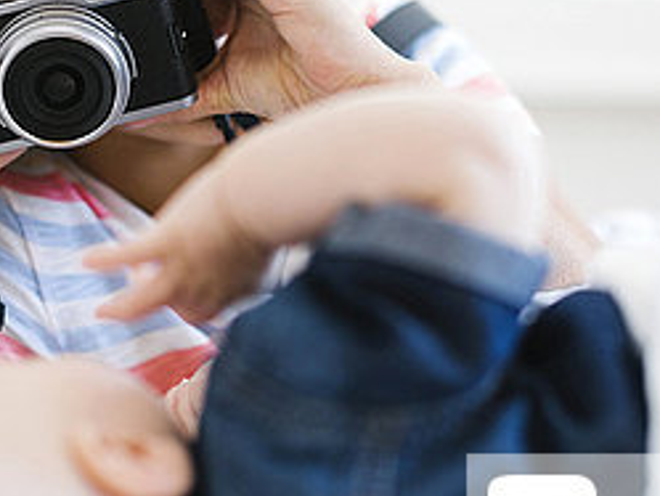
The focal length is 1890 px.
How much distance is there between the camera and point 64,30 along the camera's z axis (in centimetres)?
98

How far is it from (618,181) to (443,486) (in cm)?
192

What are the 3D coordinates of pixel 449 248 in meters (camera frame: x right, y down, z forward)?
(0.03, 0.00, 0.54)

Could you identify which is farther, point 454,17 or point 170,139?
point 454,17

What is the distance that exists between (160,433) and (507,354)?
110 mm

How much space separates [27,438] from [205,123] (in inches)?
22.6

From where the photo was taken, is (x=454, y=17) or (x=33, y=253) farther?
(x=454, y=17)

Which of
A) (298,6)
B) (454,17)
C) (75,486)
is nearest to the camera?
(75,486)

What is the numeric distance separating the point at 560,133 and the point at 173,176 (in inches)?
52.6

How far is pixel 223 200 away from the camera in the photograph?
1.90 feet

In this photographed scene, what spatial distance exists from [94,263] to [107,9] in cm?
43

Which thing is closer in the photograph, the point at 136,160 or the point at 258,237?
the point at 258,237

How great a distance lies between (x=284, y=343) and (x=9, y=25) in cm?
49

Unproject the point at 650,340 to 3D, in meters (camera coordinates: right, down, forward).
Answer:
(0.10, 0.03, 0.59)

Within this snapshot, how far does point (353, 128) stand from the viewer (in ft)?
1.86

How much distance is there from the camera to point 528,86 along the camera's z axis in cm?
240

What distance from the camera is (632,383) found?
59 cm

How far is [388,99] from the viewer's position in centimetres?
57

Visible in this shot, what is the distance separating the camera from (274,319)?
558 mm

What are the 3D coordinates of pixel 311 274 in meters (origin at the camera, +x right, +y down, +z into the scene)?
(-0.01, 0.01, 0.56)

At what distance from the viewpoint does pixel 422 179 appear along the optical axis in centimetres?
56

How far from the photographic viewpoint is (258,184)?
0.57 metres

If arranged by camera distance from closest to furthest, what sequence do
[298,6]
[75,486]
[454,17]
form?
1. [75,486]
2. [298,6]
3. [454,17]
